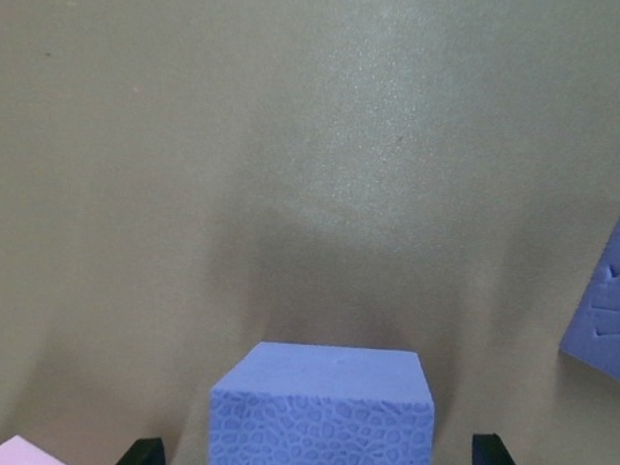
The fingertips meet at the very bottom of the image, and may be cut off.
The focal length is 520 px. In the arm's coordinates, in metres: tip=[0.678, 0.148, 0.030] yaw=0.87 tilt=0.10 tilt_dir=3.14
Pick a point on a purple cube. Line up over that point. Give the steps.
Purple cube: at (321, 454)
Where the gripper would land: (319, 444)
Offset right in the picture ≈ 0.003 m
Offset up in the picture ≈ 0.007 m
Picture right, in the arm's axes = (cos(yaw), sin(yaw)) = (cos(0.87), sin(0.87)) = (0.645, 0.764)
Picture up, in the arm's axes = (-sin(yaw), cos(yaw)) = (-0.764, 0.645)
Move = offset right × picture right + offset up × picture up = 0.003 × (0.645, 0.764) + 0.007 × (-0.764, 0.645) = (-0.003, 0.007) m
Goal = tip + move = (0.678, 0.148) + (-0.003, 0.007) = (0.675, 0.155) m
Length of the move = √((-0.003)² + 0.007²) = 0.008 m
Already lined up (within 0.02 m)? 0.008 < 0.02, so yes
